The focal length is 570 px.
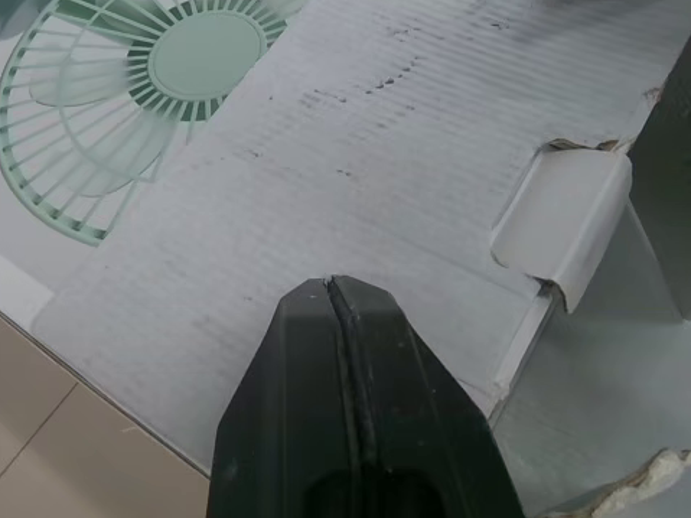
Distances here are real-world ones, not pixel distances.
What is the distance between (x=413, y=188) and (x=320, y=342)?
47 mm

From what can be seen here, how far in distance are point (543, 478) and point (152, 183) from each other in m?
0.13

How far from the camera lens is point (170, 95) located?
0.13 metres

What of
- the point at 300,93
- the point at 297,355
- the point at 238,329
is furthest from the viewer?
the point at 300,93

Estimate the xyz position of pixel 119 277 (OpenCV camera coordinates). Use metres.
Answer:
(-0.045, 0.004, 0.110)

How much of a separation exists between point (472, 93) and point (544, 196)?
0.093 feet

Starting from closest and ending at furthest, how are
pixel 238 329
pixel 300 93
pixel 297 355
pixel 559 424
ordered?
pixel 297 355 < pixel 238 329 < pixel 300 93 < pixel 559 424

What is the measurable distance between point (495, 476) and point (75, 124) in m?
0.12

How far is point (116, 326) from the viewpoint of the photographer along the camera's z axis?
105 millimetres

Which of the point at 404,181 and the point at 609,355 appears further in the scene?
the point at 609,355

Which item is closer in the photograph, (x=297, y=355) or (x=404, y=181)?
(x=297, y=355)

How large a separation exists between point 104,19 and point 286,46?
2.09 inches

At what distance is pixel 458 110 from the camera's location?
120 mm

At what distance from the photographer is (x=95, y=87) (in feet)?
0.45

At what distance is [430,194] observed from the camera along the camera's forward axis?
111 millimetres

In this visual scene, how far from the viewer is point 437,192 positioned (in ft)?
0.36

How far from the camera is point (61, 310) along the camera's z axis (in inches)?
4.24

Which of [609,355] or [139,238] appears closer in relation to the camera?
[139,238]

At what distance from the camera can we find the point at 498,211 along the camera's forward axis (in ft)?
0.35

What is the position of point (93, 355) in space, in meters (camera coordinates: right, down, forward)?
(-0.047, 0.018, 0.102)

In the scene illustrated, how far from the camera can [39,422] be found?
18.5cm

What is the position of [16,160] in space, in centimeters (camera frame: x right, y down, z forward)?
(-7.7, -2.3, 12.8)

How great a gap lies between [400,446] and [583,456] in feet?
0.39
